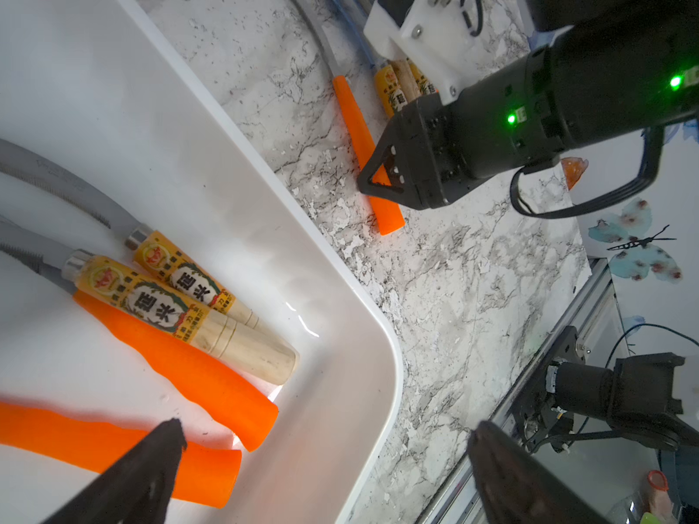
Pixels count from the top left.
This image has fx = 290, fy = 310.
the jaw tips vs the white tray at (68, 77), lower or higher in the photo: lower
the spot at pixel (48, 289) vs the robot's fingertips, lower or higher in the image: higher
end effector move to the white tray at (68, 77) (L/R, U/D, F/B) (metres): 0.153 to the left, 0.103 up, 0.146 forward
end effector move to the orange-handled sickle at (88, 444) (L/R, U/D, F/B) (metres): 0.128 to the left, 0.067 down, 0.040 forward
